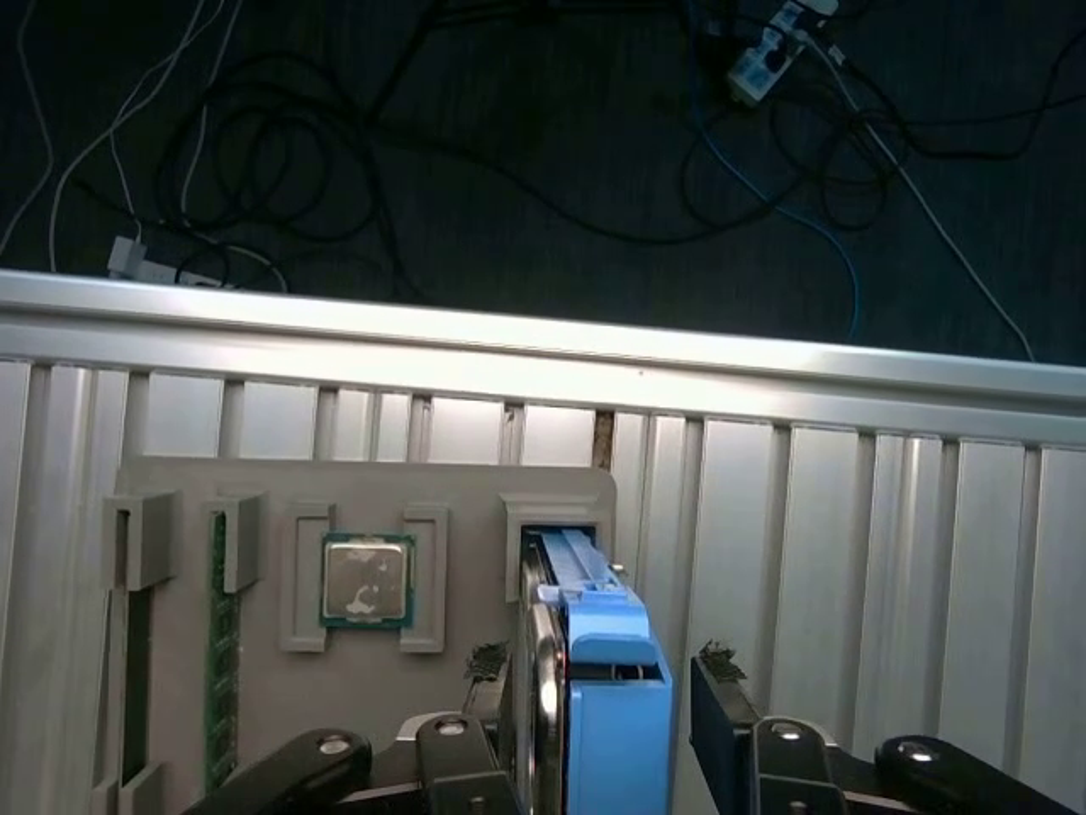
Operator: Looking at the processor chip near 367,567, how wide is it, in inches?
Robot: 1.4 inches.
